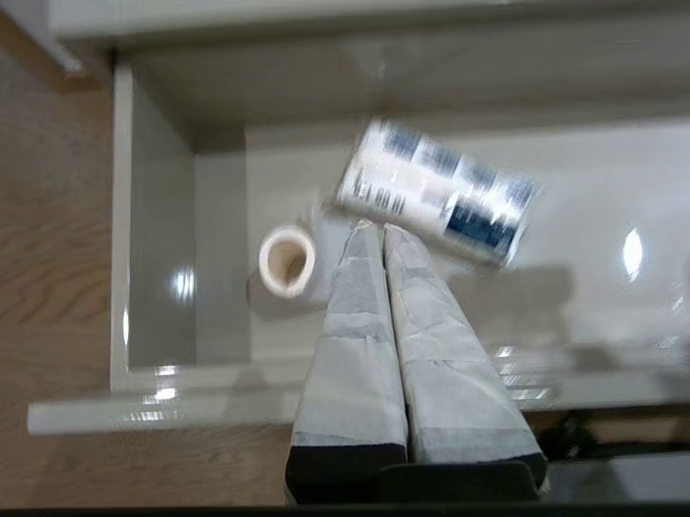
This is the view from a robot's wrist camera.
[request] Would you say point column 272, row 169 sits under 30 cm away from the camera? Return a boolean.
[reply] false
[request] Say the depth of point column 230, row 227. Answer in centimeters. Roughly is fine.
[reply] around 55 cm
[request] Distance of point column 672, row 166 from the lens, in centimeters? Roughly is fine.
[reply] around 54 cm
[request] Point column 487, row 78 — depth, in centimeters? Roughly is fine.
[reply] around 48 cm
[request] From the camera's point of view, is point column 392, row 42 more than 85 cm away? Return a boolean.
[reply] false
